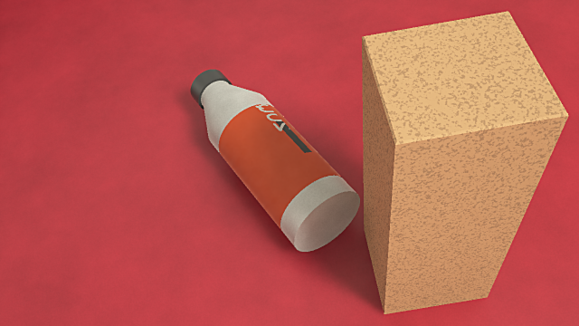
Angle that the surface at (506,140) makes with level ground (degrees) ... 90
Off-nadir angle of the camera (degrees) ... 37
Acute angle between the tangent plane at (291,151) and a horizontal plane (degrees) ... 13
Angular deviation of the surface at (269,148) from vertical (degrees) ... 81
